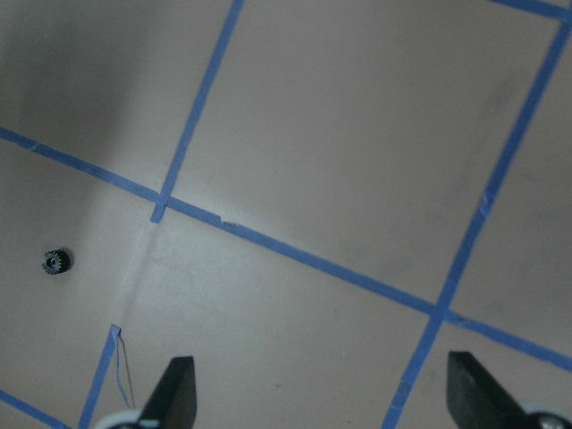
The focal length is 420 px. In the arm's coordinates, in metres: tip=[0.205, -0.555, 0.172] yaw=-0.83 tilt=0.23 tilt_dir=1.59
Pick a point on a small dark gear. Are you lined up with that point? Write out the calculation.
Small dark gear: at (56, 263)
Where the gripper would land: (342, 294)
Gap right in the image ≈ -0.257 m
Gap up in the image ≈ 0.027 m
Image right, in the arm's axes = (cos(yaw), sin(yaw)) = (cos(-0.83), sin(-0.83)) = (0.675, -0.738)
Image up, in the arm's axes = (-sin(yaw), cos(yaw)) = (0.738, 0.675)
Move = gap right × image right + gap up × image up = -0.257 × (0.675, -0.738) + 0.027 × (0.738, 0.675) = (-0.154, 0.208) m
Target = tip + move = (0.205, -0.555) + (-0.154, 0.208) = (0.051, -0.347) m
Length of the move = √((-0.154)² + 0.208²) = 0.259 m
Lined up (within 0.02 m)? 0.259 ≥ 0.02, so no
